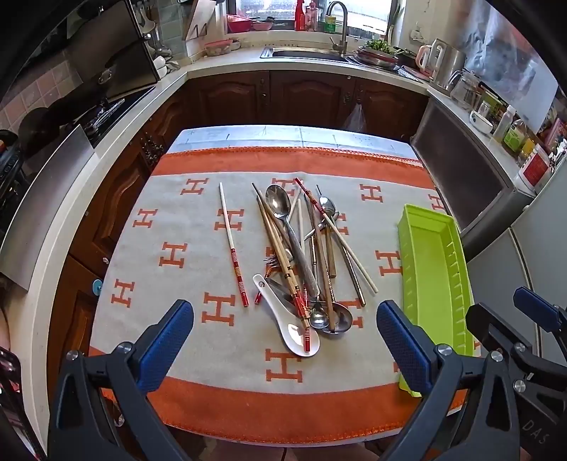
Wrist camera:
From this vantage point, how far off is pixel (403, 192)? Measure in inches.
16in or so.

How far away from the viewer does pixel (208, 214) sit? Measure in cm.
36cm.

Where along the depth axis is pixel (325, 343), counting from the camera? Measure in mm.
About 253mm from the camera.

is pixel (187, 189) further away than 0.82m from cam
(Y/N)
N

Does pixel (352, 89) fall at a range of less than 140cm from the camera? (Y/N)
Y

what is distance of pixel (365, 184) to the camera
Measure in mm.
Its depth is about 403mm.

